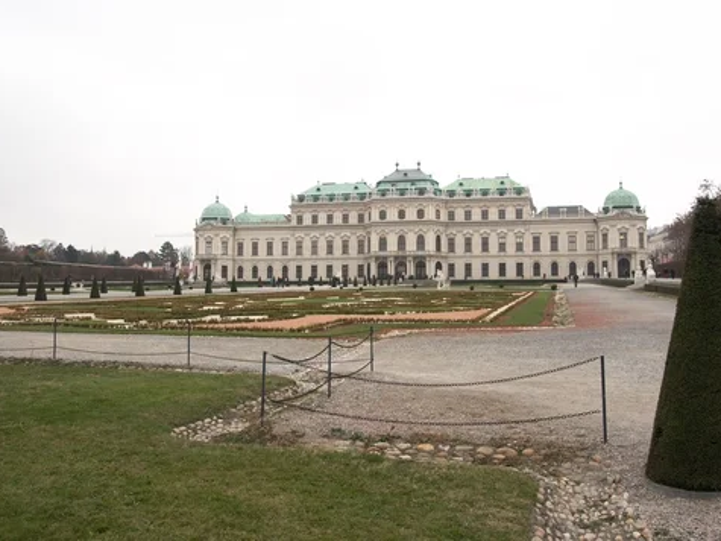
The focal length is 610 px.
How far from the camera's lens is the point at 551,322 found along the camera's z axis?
20148 mm

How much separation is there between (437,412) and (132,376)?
5.19m

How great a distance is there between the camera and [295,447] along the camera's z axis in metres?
6.46

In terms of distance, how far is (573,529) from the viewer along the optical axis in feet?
15.5

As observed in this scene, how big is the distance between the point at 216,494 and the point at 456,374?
21.7 feet

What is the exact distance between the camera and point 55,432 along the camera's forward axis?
21.7ft

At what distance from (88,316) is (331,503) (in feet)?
66.3

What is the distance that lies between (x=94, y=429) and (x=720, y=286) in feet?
21.2

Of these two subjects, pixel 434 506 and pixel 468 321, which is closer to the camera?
pixel 434 506

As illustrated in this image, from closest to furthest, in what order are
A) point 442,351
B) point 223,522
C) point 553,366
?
point 223,522, point 553,366, point 442,351

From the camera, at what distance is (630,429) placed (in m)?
7.12

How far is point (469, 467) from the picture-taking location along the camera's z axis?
18.9 feet

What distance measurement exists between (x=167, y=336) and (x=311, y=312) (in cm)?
925

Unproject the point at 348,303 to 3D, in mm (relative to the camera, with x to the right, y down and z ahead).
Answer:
(-635, 1677, 31185)

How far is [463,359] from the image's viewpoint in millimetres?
12593

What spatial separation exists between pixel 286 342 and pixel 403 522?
10978 millimetres

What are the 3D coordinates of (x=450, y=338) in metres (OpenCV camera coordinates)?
(2.38, 1.80, 16.33)

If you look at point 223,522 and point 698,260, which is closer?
point 223,522

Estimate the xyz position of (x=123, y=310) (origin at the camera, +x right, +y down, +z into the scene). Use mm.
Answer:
(-10145, 1726, 25709)

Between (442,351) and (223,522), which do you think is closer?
(223,522)

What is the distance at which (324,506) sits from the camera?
469 cm

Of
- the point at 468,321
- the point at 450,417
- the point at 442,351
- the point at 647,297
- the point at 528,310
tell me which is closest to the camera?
the point at 450,417

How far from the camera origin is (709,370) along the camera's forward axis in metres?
5.22
